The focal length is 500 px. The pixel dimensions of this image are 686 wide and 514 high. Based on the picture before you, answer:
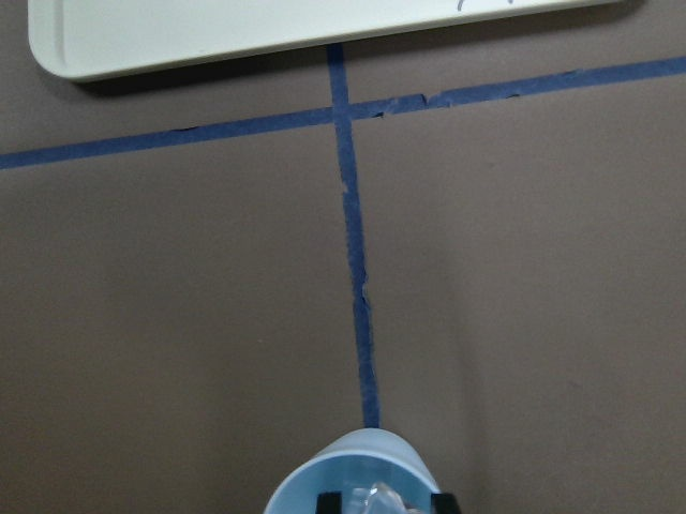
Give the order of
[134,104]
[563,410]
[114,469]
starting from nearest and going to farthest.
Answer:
[563,410]
[114,469]
[134,104]

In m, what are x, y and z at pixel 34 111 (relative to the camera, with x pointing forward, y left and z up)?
(0.313, 0.196, 0.091)

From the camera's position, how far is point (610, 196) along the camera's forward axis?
0.266 meters

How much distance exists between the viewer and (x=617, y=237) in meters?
0.264

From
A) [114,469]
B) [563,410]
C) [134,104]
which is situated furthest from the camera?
[134,104]

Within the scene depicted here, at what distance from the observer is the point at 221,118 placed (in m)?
0.297

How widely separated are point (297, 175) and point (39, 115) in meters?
0.173

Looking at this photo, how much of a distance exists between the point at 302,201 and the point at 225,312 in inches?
3.05

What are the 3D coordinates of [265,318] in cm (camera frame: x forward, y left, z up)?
(28.1, 4.5, -3.6)

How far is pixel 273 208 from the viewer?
0.288 meters

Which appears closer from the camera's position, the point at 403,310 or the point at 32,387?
the point at 403,310

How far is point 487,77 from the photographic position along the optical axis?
0.281 meters

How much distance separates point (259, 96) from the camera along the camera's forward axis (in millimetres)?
296

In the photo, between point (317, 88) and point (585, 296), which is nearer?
point (585, 296)

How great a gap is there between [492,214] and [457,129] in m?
0.053

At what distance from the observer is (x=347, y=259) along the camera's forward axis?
0.279m

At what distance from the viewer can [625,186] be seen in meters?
0.266

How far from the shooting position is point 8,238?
30.6 centimetres

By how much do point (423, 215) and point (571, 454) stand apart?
14.6 cm

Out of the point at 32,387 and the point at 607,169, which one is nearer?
the point at 607,169

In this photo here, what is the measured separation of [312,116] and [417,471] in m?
0.199

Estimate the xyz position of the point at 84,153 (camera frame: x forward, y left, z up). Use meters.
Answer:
(0.306, 0.161, 0.063)

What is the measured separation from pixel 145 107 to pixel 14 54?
0.101m
